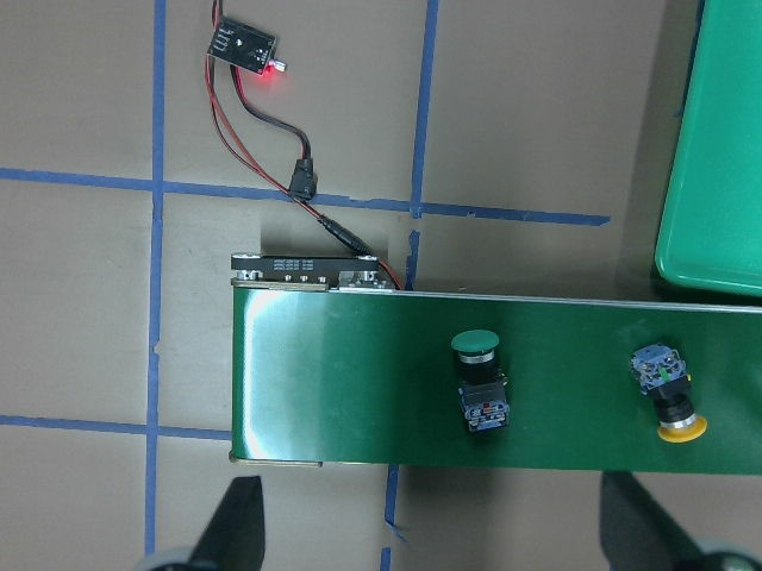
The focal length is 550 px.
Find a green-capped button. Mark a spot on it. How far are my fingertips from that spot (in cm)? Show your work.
Where the fingertips would meet: pixel (427, 485), depth ≈ 16.0 cm
Green-capped button: pixel (478, 342), depth ≈ 46.1 cm
Forward = object depth - fingertip depth = 46.1 - 16.0 = 30.1 cm
Right of the fingertips ≈ 6.6 cm
Down from the fingertips ≈ -1.2 cm
Straight-line distance = sqrt(forward^2 + right^2 + down^2) = sqrt(30.1^2 + 6.6^2 + (-1.2)^2) = 30.8 cm
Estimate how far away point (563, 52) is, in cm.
50.0
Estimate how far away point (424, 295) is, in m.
0.459
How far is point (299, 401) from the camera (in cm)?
46.6
